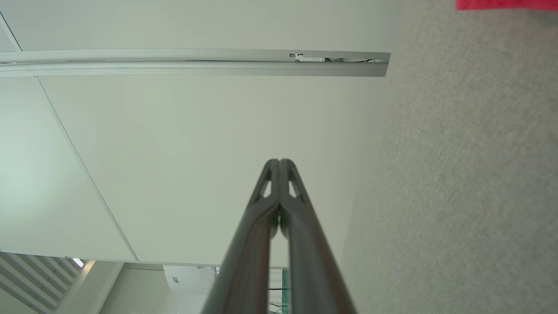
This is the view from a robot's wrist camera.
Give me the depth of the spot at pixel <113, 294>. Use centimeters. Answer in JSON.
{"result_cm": 235.7}
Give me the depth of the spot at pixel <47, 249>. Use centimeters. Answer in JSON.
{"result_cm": 123.4}
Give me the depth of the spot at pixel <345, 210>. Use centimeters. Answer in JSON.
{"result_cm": 98.0}
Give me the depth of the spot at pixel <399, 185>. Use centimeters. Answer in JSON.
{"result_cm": 28.6}
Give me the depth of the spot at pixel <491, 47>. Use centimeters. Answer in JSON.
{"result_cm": 15.2}
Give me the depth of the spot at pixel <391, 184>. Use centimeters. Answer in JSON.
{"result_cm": 31.0}
